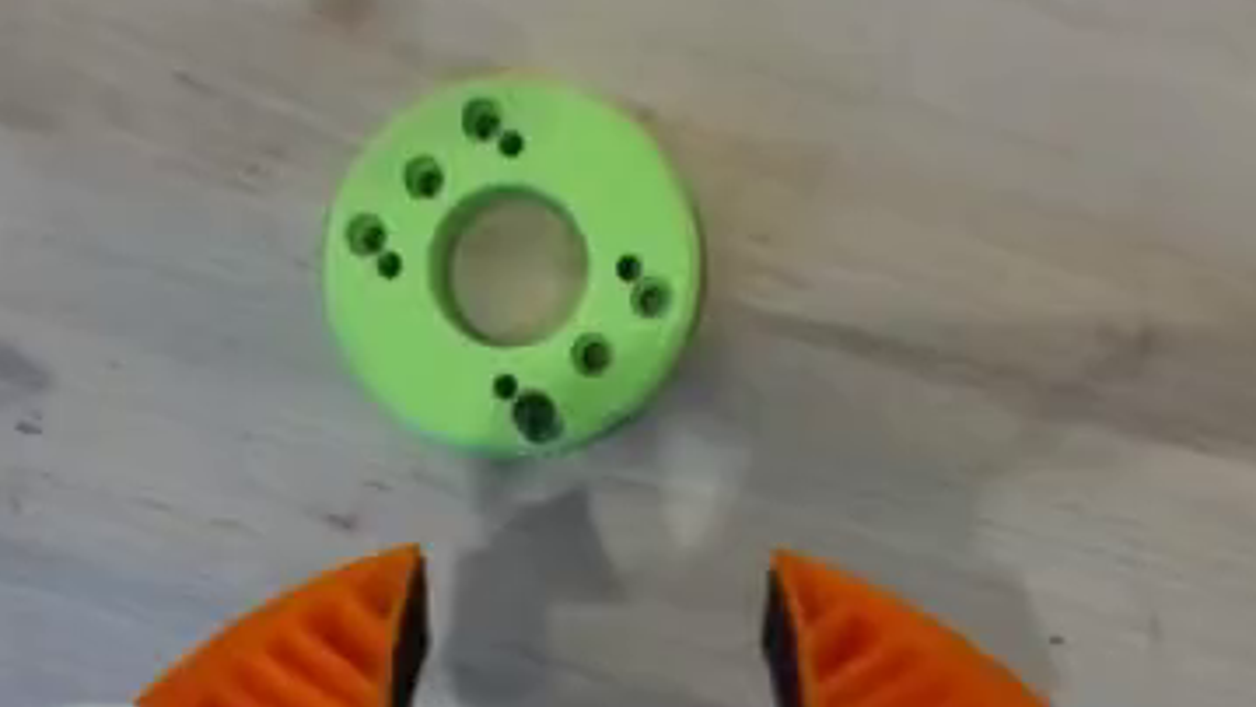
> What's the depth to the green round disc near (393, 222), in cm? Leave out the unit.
30.3
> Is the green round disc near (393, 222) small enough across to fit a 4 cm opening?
No.
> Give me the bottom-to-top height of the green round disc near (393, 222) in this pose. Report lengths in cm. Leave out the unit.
2.2
